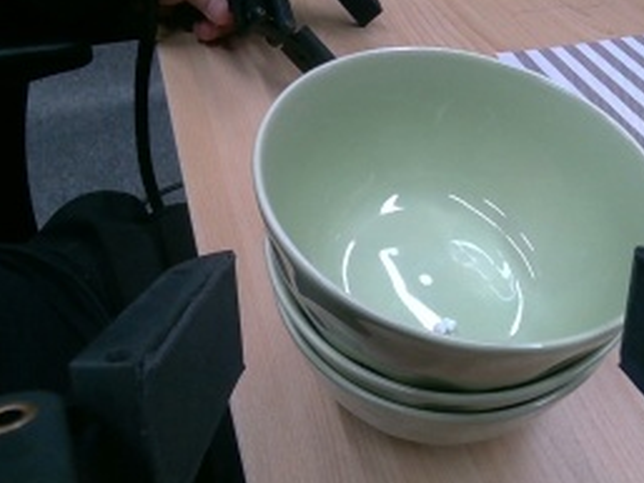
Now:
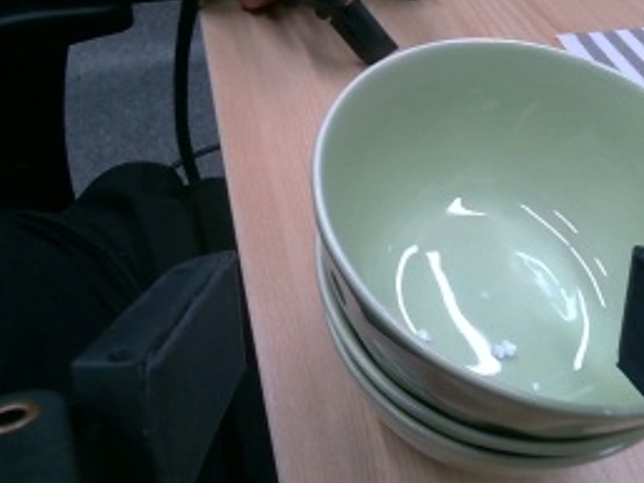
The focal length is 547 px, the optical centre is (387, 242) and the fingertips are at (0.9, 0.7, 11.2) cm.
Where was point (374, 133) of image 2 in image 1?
[316, 134]
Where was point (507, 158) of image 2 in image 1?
[441, 154]
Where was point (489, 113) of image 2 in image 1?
[419, 115]
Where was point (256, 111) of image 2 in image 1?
[214, 134]
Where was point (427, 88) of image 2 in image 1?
[362, 92]
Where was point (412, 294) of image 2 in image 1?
[358, 280]
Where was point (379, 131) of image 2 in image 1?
[320, 132]
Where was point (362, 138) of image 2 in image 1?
[300, 140]
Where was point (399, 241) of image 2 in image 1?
[346, 235]
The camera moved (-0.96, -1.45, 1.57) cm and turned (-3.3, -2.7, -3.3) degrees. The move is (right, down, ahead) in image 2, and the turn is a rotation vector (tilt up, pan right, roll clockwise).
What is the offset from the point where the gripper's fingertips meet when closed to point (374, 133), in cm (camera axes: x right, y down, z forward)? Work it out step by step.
Same point in image 1: (316, 134)
Lens distortion: small
With the camera's turn undone = (316, 134) rotated by (3.3, 2.7, 3.3) degrees = (349, 98)
Shift in y = 98 − 133 = -35 px
Pixels from centre = 98 − 242 = -144 px
Depth = (focal length × move down − pixels from centre × move ahead) / shift = (547 × (-1.45) − (-144) × 1.57) / (-35) = (-793.15 − (-226.08)) / (-35) = -567.07 / (-35) = 16.2 cm
Right of the camera = (x − centre x) × depth / focal length = (374 − 387) × 16.2 / 547 = -0.4 cm
Down from the camera = (y − centre y) × depth / focal length = (133 − 242) × 16.2 / 547 = -3.2 cm
From the fingertips = (right, down, depth) − fingertips = (-0.4, -3.2, 16.2) − (0.9, 0.7, 11.2) = (-1.3, -3.9, 5.0) cm
Between the fingers? no
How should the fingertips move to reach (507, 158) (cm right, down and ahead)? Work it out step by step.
Same point in image 1: (441, 154)
Lens distortion: small
With the camera's turn undone = (441, 154) rotated by (3.3, 2.7, 3.3) degrees = (474, 125)
Shift in x = 474 − 507 = -33 px
Pixels from centre = 474 − 387 = 87 px
Depth = (focal length × move right − pixels from centre × move ahead) / shift = (547 × (-0.96) − 87 × 1.57) / (-33) = (-525.12 − 136.59) / (-33) = -661.71 / (-33) = 20.1 cm
Right of the camera = (x − centre x) × depth / focal length = (507 − 387) × 20.1 / 547 = 4.4 cm
Down from the camera = (y − centre y) × depth / focal length = (158 − 242) × 20.1 / 547 = -3.1 cm
From the fingertips = (right, down, depth) − fingertips = (4.4, -3.1, 20.1) − (0.9, 0.7, 11.2) = (3.5, -3.8, 8.9) cm
Between the fingers? no
